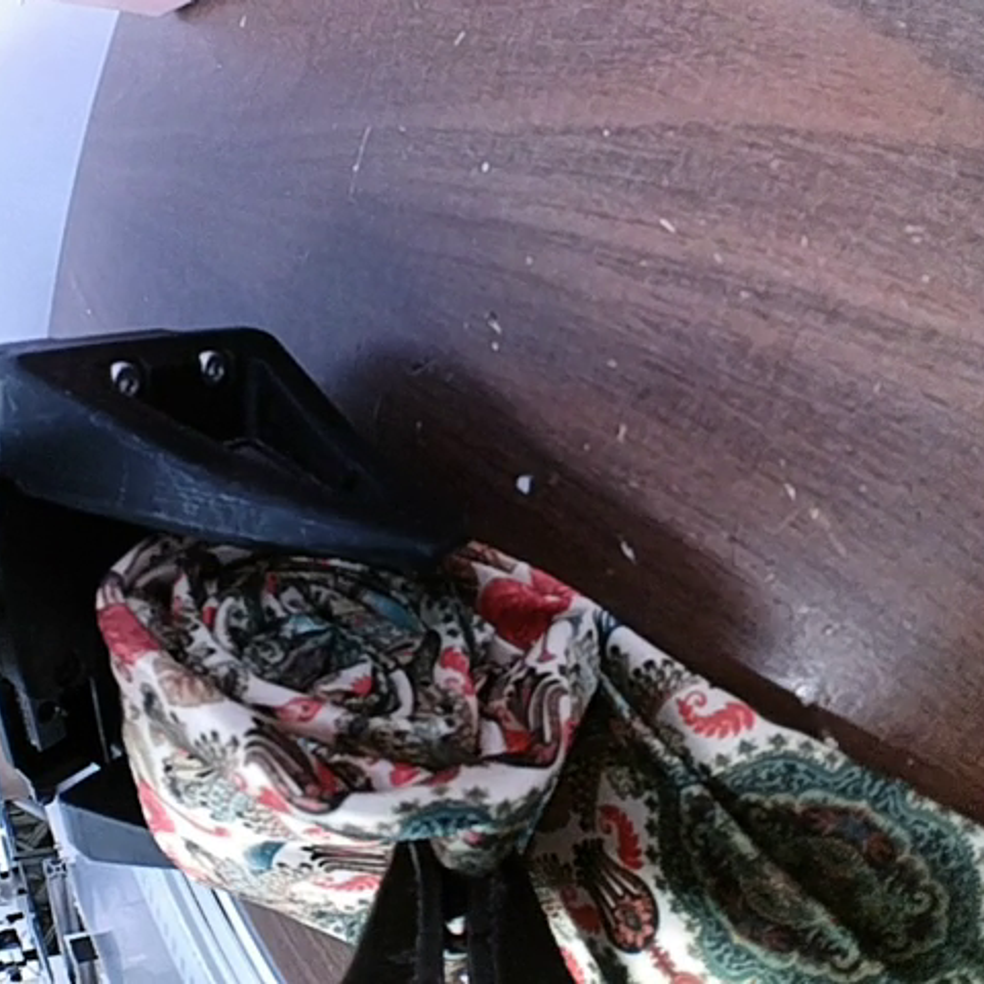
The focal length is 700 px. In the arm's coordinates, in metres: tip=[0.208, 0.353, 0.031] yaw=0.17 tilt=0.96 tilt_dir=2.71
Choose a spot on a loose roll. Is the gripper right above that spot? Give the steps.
Loose roll: at (355, 698)
Spot straight below the gripper: (548, 823)
Gap right in the image ≈ -0.008 m
Gap up in the image ≈ 0.026 m
Image right, in the arm's axes = (cos(yaw), sin(yaw)) = (cos(0.17), sin(0.17)) = (0.986, 0.169)
Image up, in the arm's axes = (-sin(yaw), cos(yaw)) = (-0.169, 0.986)
Move = gap right * image right + gap up * image up = -0.008 * (0.986, 0.169) + 0.026 * (-0.169, 0.986) = (-0.012, 0.024) m
Goal = tip + move = (0.208, 0.353) + (-0.012, 0.024) = (0.196, 0.377) m
Length of the move = sqrt((-0.012)^2 + 0.024^2) = 0.027 m
Lined up (within 0.02 m)? 0.027 >= 0.02, so no
